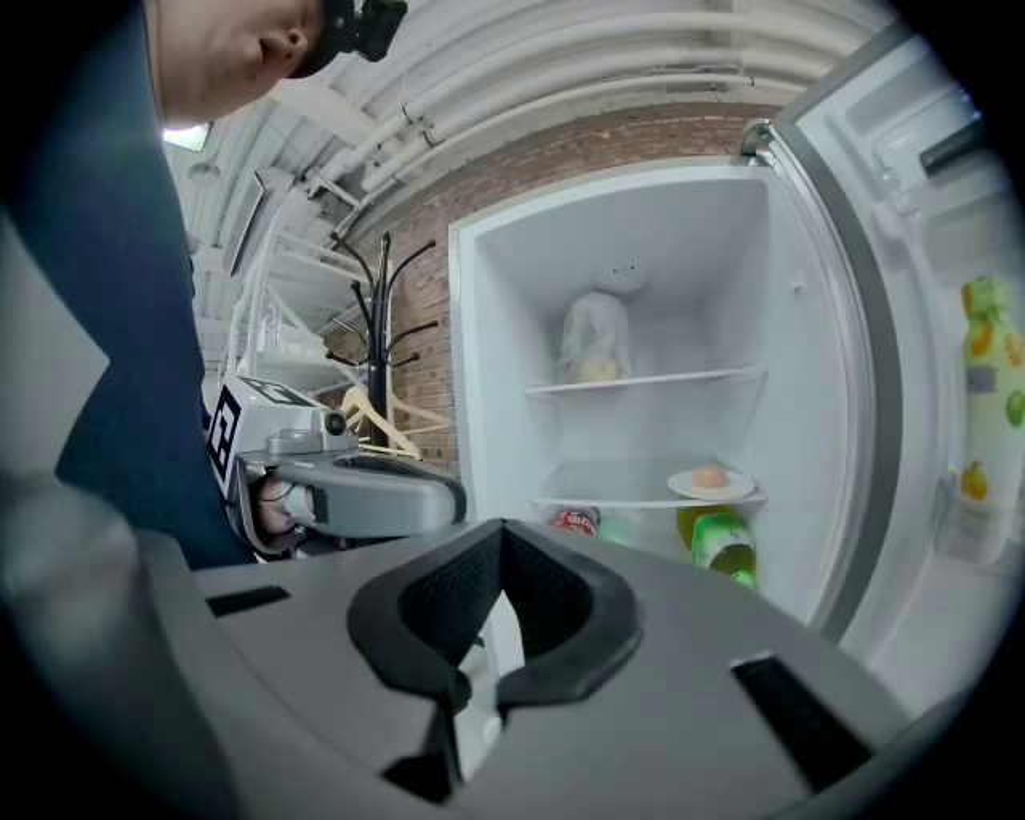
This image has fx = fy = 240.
<question>How wide is the white bag located at (596, 332) from the gripper's point of view? Use a full sentence.</question>
<answer>The real-world width of the white bag located at (596, 332) is close to 136 millimetres.</answer>
<question>From where this photo was taken, how far away is the plate located at (681, 482)? Use a full sentence.</question>
<answer>The plate located at (681, 482) has a depth from the camera of 375 millimetres.</answer>
<question>Can you tell how far the white bag located at (596, 332) is from the camera? Use a full sentence.</question>
<answer>In camera coordinates, the white bag located at (596, 332) has a depth of 460 millimetres.</answer>
<question>How far is the plate located at (681, 482) from the white bag located at (596, 332)? Use a full sentence.</question>
<answer>The distance from the plate located at (681, 482) to the white bag located at (596, 332) is 330 millimetres.</answer>
